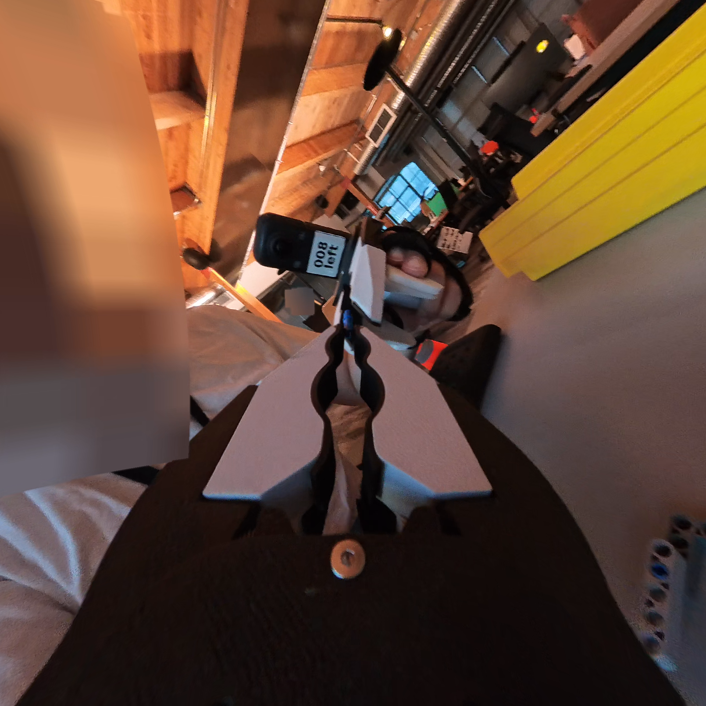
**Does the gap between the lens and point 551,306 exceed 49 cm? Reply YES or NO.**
NO

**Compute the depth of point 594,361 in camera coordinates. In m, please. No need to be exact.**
Roughly 0.23 m

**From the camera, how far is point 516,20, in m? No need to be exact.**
Roughly 4.91 m

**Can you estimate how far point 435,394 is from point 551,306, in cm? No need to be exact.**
Roughly 31 cm

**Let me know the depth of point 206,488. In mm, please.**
Roughly 65 mm

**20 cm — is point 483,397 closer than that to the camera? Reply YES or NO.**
NO

